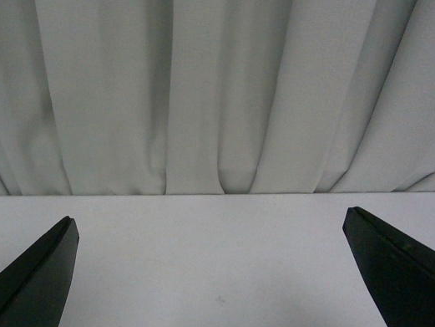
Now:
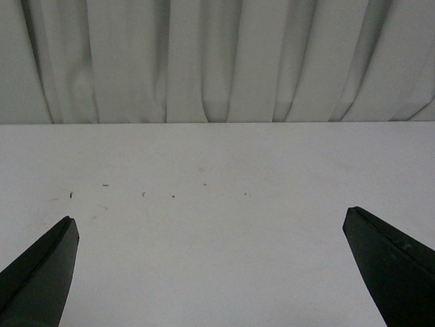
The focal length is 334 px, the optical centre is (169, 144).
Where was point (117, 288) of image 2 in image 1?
[116, 289]
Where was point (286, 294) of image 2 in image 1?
[285, 294]
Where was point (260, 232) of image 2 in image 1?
[259, 231]
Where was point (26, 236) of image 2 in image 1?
[25, 236]
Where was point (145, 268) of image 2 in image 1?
[144, 268]
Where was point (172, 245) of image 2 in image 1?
[171, 245]
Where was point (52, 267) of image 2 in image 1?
on the gripper
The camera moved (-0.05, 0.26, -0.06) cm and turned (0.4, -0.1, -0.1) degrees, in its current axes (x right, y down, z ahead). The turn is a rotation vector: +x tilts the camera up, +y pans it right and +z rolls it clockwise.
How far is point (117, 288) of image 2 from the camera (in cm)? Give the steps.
Match in image 1: (116, 289)
Lens distortion: small
Without the rotation = (116, 289) rotated by (-0.4, 0.1, 0.1) degrees = (116, 292)
Disparity in y = 292 - 288 = 4 px, too small to triangulate
Depth by eye: about 37.8 cm
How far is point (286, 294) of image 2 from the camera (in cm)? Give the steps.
Match in image 1: (285, 294)
Lens distortion: small
Without the rotation = (285, 294) rotated by (-0.4, 0.1, 0.1) degrees = (286, 297)
Disparity in y = 297 - 294 = 3 px, too small to triangulate
Depth by eye: about 37.1 cm
